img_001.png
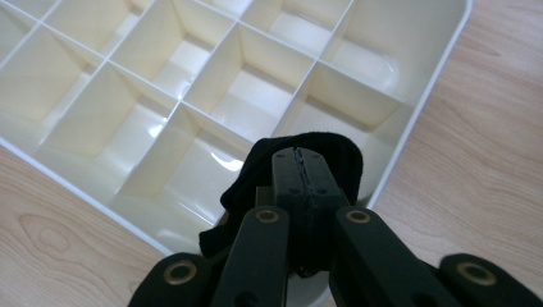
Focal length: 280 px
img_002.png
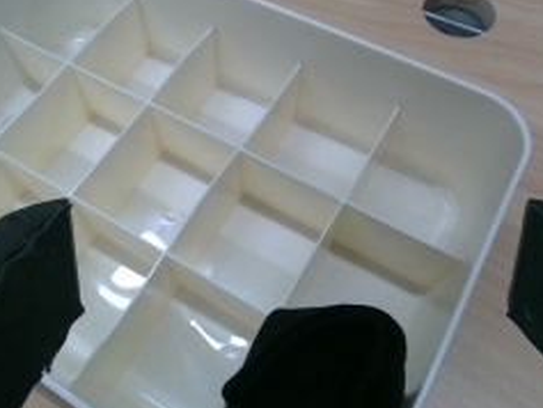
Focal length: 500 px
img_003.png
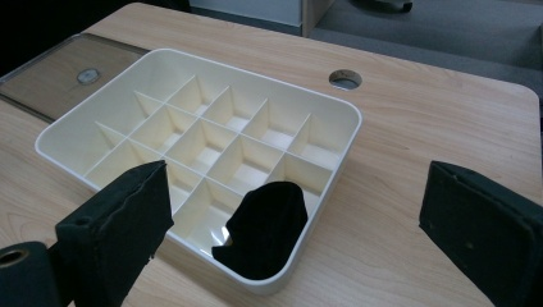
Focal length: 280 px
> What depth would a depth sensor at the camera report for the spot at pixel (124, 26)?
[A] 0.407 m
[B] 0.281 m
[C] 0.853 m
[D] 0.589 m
D
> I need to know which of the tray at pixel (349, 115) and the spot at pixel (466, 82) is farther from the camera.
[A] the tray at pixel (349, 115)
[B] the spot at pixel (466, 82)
B
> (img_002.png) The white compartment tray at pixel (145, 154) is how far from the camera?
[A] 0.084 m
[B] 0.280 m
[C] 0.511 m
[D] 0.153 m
B
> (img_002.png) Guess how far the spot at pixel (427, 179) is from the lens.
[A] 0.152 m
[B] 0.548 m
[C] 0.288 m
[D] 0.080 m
C
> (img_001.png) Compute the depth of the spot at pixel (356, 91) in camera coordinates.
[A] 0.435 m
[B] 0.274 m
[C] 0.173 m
C
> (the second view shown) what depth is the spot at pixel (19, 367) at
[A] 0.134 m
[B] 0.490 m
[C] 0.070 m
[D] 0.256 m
C
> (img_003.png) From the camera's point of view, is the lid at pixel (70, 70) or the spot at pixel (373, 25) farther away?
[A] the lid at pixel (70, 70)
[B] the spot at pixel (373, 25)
B
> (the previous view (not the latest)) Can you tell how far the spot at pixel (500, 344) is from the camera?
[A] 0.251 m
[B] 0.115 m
A
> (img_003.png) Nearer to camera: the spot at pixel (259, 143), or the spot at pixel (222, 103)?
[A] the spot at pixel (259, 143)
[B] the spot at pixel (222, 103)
A
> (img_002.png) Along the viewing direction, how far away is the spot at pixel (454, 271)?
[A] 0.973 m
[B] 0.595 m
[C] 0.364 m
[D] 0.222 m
D
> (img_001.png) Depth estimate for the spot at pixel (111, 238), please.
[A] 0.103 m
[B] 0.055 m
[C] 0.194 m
C
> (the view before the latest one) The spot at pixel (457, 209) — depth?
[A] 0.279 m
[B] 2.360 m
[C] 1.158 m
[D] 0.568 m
A
